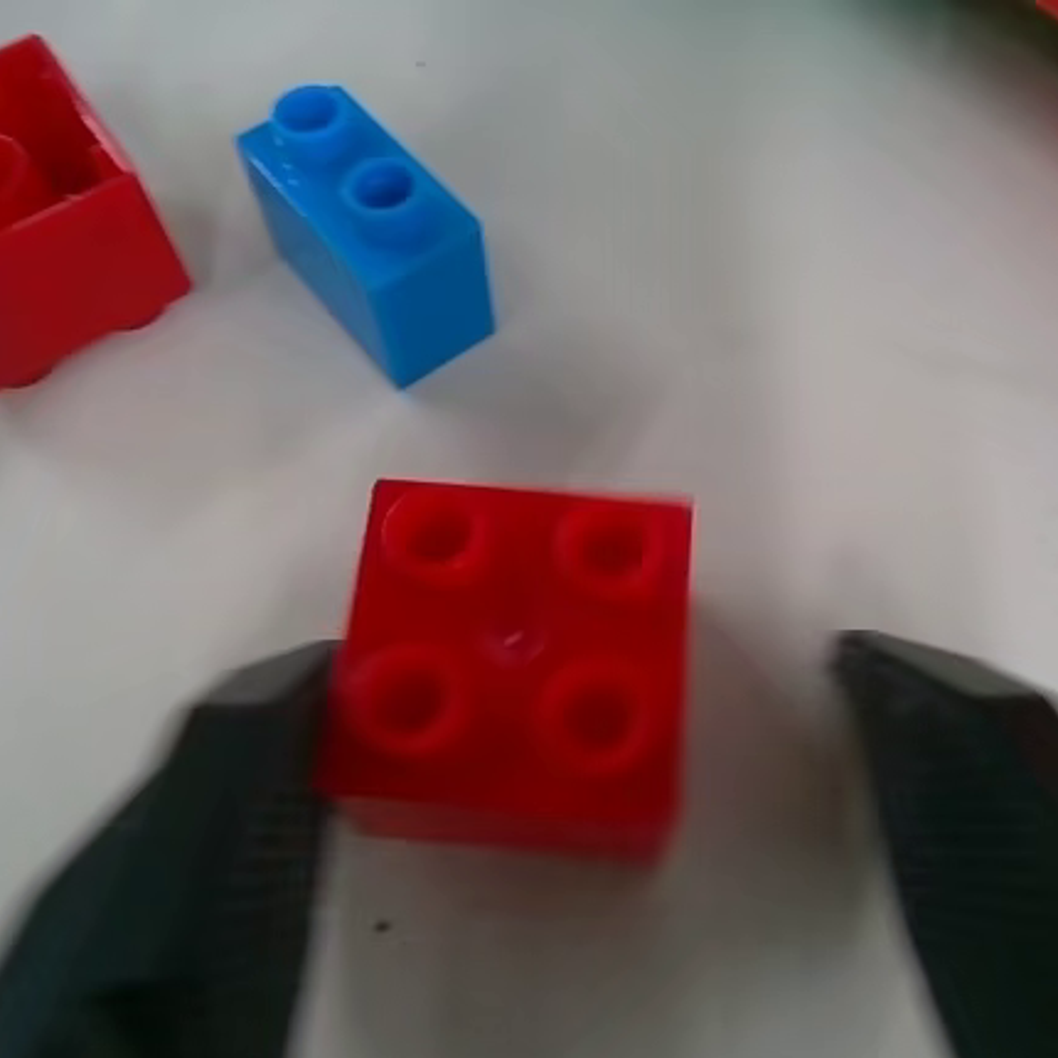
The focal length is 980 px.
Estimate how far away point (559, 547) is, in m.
0.092
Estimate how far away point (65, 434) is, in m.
0.126
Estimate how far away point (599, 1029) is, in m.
0.092
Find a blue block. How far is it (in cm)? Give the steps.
Pixel: (375, 234)
Opposite edges: (271, 117), (473, 343)
Size in the image = √((473 - 271)² + (343 - 117)²) = 303 px
Physical size ≈ 3.6 cm
Depth = focal length × physical size / size in the image = 980 × 3.6 / 303 = 11.6 cm
